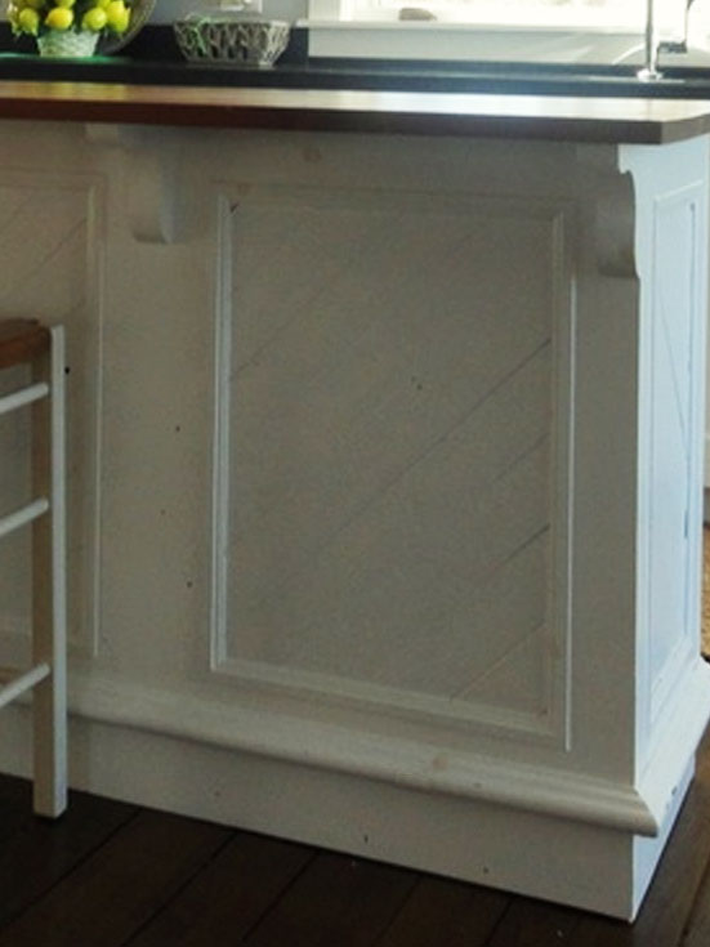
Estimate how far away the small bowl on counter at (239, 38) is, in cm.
489.1
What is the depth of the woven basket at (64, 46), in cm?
503.1
